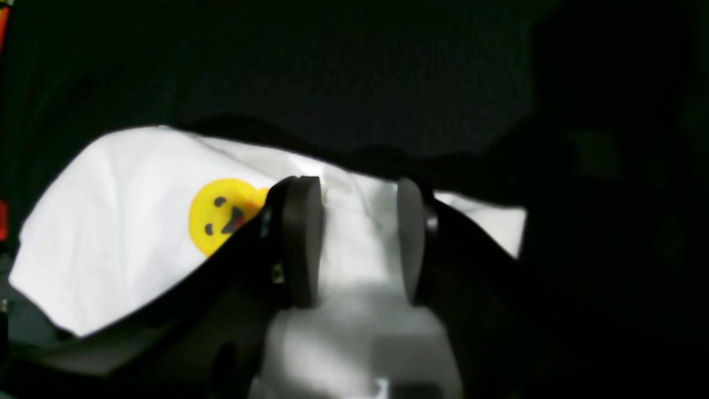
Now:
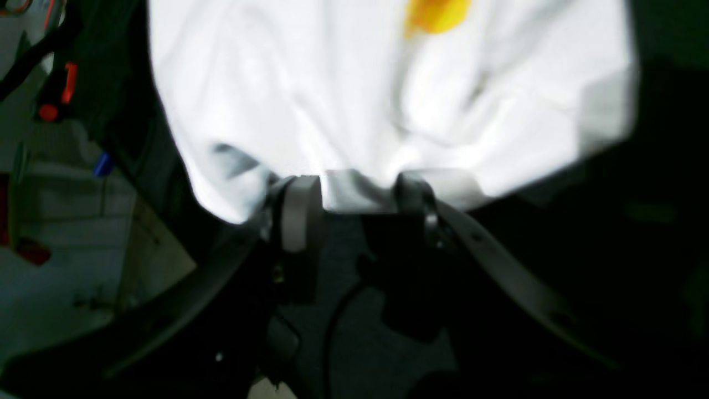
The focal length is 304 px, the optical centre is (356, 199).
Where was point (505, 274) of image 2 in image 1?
on the gripper
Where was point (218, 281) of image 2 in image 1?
on the gripper
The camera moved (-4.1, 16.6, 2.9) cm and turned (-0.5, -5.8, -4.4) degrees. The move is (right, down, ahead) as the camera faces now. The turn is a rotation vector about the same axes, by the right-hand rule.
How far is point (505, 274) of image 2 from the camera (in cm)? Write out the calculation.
Same point in image 1: it moves with the camera, so can't triangulate
Depth: about 6.3 cm
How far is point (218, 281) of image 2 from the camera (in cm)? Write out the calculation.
Same point in image 1: it moves with the camera, so can't triangulate
Depth: about 6.5 cm
